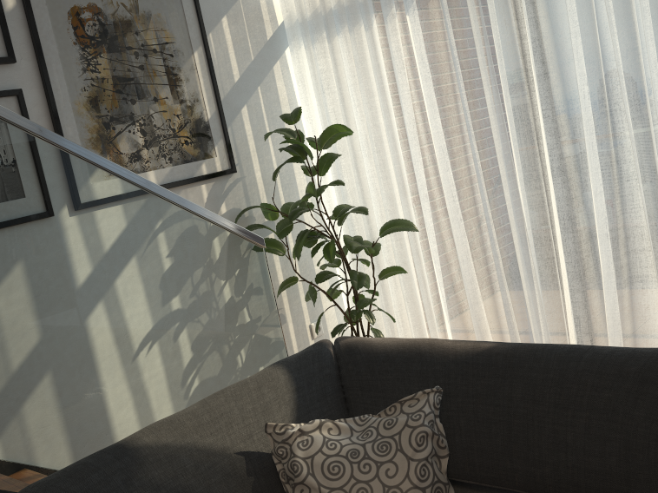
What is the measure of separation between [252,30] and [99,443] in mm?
2526

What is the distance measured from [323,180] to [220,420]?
2.34m

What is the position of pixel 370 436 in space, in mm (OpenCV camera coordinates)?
(88, 405, 1657)

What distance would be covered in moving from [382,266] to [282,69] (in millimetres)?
1137

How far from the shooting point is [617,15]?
2.80 m

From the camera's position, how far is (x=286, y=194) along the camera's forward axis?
3928 mm

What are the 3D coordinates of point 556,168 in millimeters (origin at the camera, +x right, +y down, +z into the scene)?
(907, -310, 3095)

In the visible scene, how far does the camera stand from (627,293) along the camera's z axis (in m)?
3.13

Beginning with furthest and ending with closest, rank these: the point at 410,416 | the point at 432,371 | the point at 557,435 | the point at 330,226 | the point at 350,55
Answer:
1. the point at 330,226
2. the point at 350,55
3. the point at 432,371
4. the point at 410,416
5. the point at 557,435

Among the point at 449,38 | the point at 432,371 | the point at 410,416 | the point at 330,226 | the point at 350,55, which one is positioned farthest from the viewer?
the point at 330,226

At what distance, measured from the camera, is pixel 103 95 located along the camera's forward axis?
3.16m

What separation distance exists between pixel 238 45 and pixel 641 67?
1852 millimetres

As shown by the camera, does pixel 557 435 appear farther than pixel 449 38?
No

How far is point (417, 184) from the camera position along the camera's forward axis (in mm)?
3574

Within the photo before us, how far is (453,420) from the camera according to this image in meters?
1.69

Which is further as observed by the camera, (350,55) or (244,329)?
(350,55)

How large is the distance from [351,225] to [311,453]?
229cm

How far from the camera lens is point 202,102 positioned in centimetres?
354

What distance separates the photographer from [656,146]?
9.79 feet

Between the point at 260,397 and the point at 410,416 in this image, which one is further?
the point at 260,397

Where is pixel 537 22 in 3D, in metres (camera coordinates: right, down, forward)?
(0.82, -0.88, 3.02)

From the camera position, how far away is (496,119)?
3.22 metres

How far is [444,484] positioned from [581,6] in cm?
202
